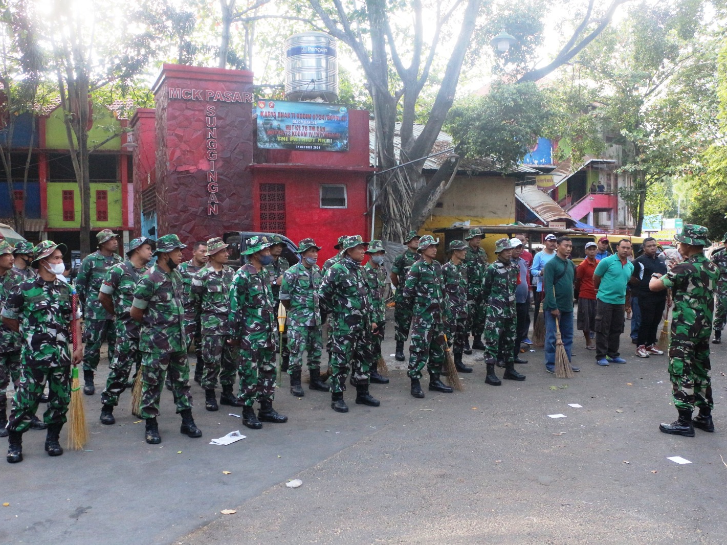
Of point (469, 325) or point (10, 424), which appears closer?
point (10, 424)

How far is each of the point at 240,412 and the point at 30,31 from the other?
1325 centimetres

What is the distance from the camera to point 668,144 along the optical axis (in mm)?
25852

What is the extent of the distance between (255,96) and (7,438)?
53.5 ft

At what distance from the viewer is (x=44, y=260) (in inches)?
211

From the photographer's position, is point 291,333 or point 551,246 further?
point 551,246

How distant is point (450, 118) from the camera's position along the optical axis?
16307mm

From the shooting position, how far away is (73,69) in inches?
625

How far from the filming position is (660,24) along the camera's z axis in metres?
24.5

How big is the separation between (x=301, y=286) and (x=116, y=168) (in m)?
20.8

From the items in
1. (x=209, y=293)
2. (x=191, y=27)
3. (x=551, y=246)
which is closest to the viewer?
(x=209, y=293)

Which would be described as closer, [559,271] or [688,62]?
[559,271]

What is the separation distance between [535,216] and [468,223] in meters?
7.78

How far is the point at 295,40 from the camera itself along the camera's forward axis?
1629 centimetres

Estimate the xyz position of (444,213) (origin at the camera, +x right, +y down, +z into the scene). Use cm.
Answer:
(256, -185, 2004)

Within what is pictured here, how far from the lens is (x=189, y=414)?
19.2 ft

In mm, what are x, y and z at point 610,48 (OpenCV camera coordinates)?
(10458, -9494, 26844)

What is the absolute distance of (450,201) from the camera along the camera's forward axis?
20.1 metres

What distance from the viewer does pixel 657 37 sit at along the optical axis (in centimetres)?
2544

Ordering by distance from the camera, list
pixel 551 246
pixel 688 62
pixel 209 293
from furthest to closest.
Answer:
pixel 688 62
pixel 551 246
pixel 209 293

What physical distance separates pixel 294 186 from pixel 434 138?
3673mm

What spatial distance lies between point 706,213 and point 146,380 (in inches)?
1292

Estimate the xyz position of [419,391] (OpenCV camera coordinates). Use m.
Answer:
(0.65, 1.38, 7.34)
